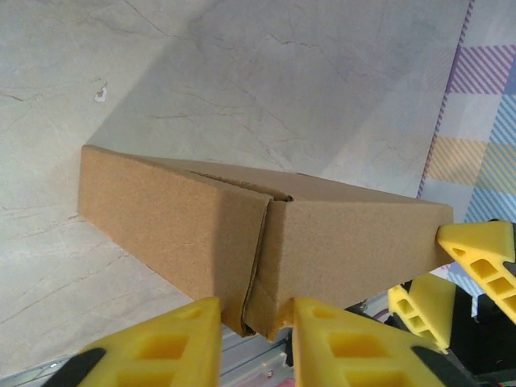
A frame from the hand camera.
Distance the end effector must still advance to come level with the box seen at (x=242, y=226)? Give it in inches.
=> 0.4 in
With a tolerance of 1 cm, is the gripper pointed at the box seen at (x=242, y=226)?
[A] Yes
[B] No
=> [B]
